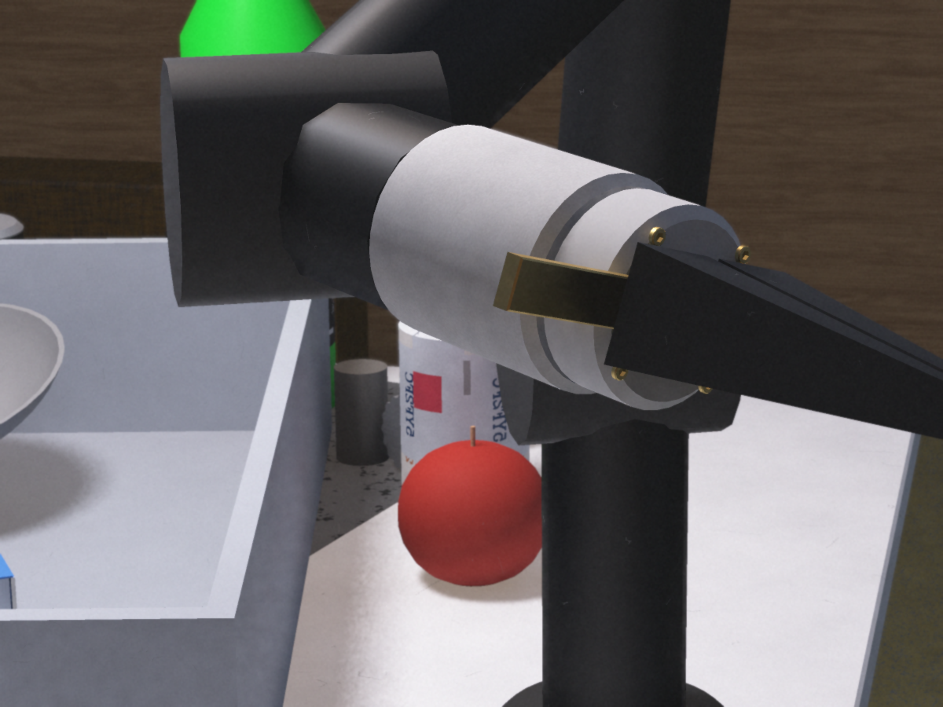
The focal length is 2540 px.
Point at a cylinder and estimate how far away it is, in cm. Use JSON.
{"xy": [360, 412], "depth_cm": 146.1}
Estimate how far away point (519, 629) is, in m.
1.23
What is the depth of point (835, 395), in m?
0.61
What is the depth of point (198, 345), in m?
1.51
